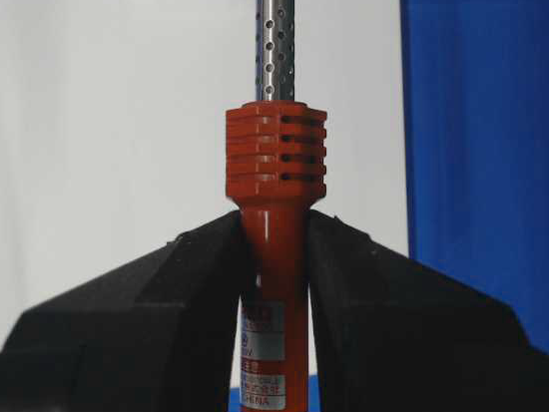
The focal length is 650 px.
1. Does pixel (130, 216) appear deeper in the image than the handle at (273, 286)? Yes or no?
yes
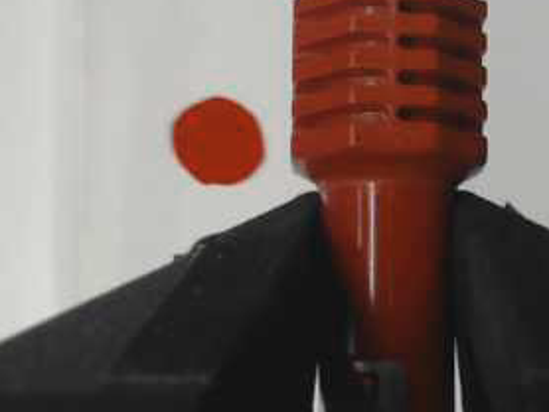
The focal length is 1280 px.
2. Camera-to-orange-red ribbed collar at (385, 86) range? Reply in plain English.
Close to 0.147 m.
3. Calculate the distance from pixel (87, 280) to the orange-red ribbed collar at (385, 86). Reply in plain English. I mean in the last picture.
Estimated: 0.145 m.
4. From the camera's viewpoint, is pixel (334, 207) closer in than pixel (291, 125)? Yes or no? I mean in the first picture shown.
no
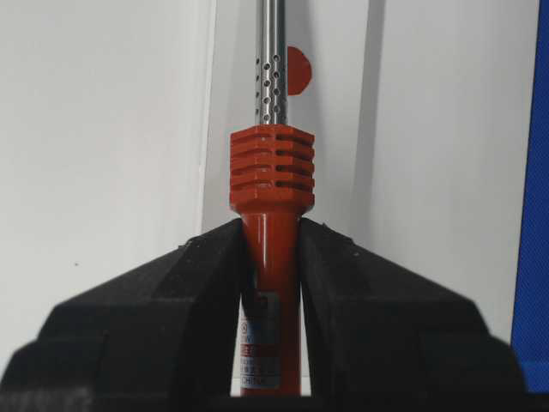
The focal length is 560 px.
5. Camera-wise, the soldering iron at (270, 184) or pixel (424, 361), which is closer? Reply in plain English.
Pixel (424, 361), I think.
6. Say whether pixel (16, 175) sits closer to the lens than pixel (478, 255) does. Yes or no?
yes
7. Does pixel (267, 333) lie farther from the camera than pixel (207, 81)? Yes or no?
no
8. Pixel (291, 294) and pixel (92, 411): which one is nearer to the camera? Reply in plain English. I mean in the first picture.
Looks like pixel (92, 411).
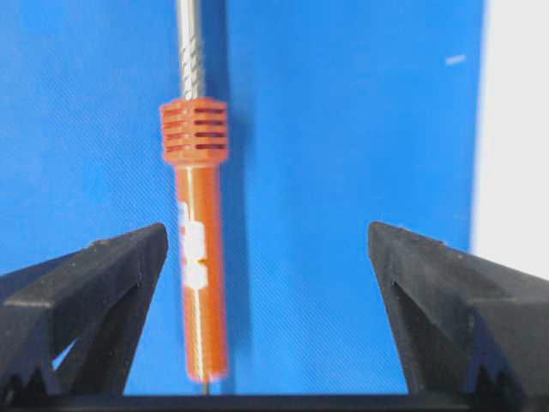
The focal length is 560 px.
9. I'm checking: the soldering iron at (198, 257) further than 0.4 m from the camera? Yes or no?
no
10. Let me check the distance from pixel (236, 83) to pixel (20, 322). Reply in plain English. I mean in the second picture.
0.068 m
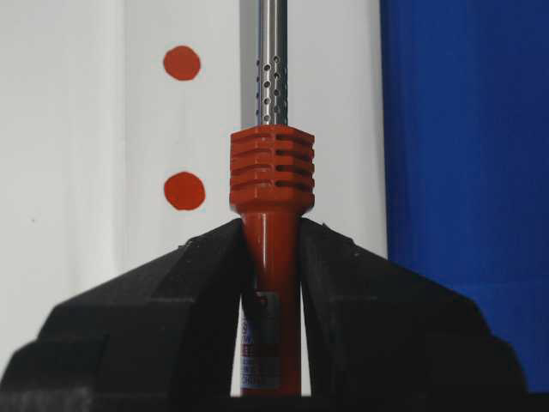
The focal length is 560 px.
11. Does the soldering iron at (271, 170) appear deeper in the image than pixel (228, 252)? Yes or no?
yes
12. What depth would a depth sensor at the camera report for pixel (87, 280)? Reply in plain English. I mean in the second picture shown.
The depth is 0.279 m.
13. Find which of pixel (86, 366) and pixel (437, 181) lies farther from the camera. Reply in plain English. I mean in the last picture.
I'd go with pixel (437, 181).
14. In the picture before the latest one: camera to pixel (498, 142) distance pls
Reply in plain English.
It's about 0.224 m away.
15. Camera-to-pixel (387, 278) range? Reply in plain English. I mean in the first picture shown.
Pixel (387, 278) sits about 0.095 m away.
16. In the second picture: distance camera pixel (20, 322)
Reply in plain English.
Roughly 0.278 m.
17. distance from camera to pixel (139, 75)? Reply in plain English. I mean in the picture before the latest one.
It's 0.213 m away.
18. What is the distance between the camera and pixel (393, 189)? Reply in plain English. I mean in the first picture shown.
The depth is 0.355 m.
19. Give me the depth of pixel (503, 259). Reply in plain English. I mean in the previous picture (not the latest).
Depth: 0.228 m.
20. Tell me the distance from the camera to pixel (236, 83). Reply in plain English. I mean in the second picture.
I'd say 0.282 m.
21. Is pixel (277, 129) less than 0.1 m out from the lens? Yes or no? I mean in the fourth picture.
no
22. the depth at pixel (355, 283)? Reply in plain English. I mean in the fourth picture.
Close to 0.226 m.
